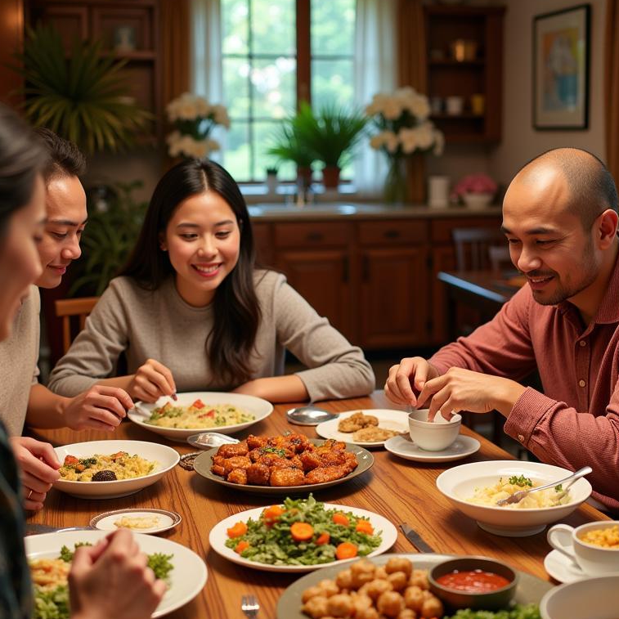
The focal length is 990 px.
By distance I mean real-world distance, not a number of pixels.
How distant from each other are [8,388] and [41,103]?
154 inches

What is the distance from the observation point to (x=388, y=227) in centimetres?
665

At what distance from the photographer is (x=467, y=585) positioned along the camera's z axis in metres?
1.27

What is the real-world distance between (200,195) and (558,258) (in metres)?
1.06

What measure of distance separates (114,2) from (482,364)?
4.94 m

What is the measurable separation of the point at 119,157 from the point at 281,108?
124 cm

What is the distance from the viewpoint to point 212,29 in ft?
22.5

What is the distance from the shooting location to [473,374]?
1.96 metres

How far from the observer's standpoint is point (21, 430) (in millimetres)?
2300

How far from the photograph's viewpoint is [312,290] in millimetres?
6582

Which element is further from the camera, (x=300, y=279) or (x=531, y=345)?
(x=300, y=279)

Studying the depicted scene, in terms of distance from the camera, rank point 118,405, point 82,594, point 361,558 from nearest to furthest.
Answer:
point 82,594 → point 361,558 → point 118,405

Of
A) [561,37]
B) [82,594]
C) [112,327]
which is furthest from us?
[561,37]

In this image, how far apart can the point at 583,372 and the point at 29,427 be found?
1.31 metres

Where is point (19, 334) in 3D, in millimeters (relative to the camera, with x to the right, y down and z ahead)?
(-661, 56, 2252)

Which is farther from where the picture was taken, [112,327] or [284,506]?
[112,327]

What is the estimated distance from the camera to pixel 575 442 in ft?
5.98

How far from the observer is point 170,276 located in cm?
285

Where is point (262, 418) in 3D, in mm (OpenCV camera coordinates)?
(-108, 251, 2273)

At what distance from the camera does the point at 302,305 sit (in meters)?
2.87

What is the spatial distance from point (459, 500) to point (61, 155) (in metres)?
1.22

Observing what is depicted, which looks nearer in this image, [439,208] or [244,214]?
[244,214]

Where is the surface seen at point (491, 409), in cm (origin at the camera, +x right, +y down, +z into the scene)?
(35, 19, 191)
